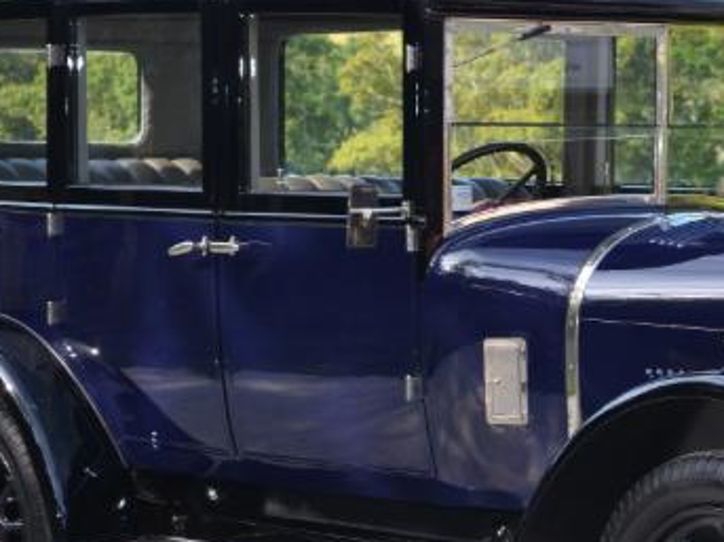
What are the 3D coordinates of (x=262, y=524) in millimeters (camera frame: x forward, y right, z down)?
(7270, -296, 757)

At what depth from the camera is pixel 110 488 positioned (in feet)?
24.3

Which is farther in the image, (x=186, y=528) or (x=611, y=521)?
(x=186, y=528)

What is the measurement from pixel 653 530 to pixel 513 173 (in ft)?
4.86

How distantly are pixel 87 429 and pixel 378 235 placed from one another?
1281mm

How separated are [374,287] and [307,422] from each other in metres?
0.49

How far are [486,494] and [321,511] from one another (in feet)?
2.18

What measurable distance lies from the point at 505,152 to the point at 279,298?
30.1 inches

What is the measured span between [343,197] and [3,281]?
145 cm

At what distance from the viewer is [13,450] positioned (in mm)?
7355

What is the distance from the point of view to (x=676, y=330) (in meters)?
6.15

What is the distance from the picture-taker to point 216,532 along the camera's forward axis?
737 cm

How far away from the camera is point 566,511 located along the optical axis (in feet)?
20.2

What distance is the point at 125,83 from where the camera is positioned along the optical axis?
24.9 feet

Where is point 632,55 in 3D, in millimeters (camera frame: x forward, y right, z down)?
(7084, 789, -630)

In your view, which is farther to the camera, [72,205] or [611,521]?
[72,205]

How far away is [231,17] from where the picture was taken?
7.12 m

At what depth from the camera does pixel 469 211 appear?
6.71 metres

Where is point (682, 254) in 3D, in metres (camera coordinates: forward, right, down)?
(6.37, 0.85, -0.05)

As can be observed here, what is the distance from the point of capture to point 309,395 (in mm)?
6948
